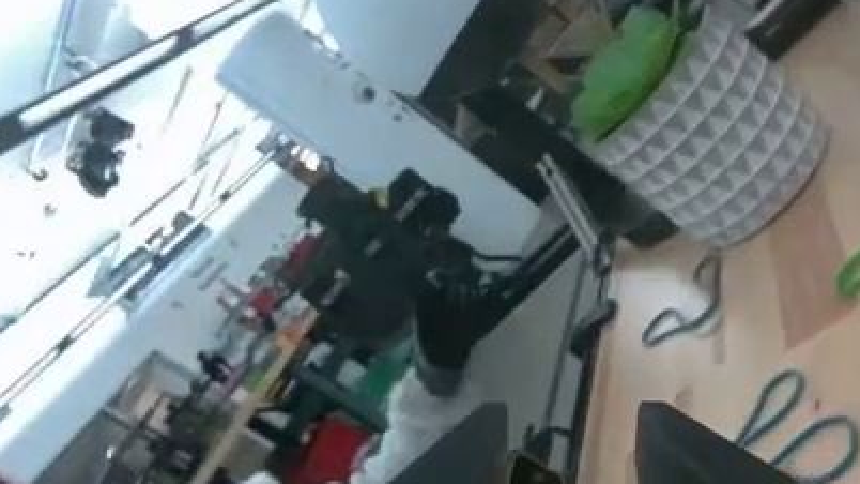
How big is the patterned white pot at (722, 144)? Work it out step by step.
Physical size ≈ 12.3 cm
Opposite edges: (663, 210), (775, 66)
Apparent size = √((775 - 663)² + (210 - 66)²) = 182 px
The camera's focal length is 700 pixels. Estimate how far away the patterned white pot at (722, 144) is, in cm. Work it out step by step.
Depth = focal length · physical size / apparent size = 700 · 12.3 / 182 = 47.3 cm
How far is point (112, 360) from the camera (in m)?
4.145
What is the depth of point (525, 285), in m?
0.918
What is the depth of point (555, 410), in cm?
61.1
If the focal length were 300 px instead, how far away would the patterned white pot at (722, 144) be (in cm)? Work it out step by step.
Depth = focal length · physical size / apparent size = 300 · 12.3 / 182 = 20.3 cm
